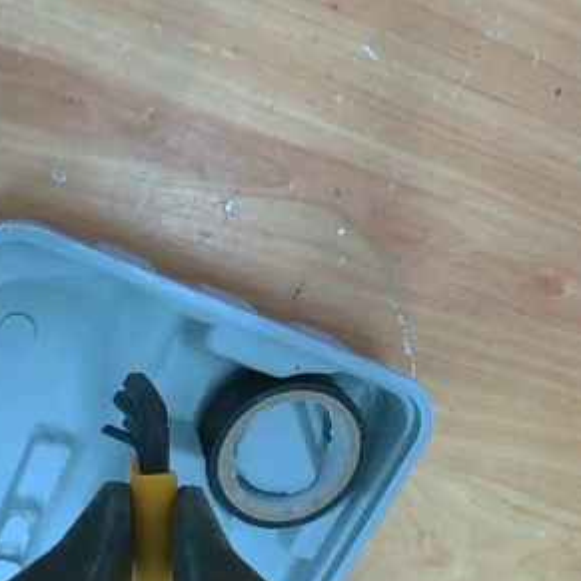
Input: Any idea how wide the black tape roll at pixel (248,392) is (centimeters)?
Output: 4.2 centimeters
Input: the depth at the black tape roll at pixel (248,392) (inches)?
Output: 7.4 inches
